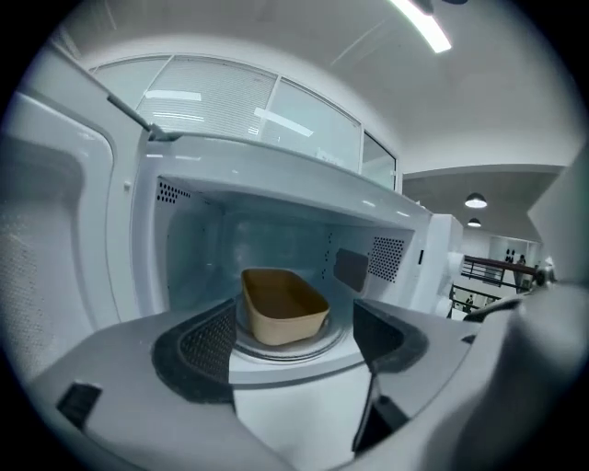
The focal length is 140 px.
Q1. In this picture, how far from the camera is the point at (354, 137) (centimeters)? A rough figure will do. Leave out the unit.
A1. 135

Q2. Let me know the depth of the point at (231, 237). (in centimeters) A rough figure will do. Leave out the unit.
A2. 33

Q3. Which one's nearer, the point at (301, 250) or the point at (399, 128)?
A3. point at (301, 250)

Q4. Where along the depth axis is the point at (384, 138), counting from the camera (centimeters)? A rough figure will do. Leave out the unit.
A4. 158

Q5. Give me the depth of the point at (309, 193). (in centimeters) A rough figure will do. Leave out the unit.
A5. 10

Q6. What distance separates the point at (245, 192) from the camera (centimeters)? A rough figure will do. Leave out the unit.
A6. 10

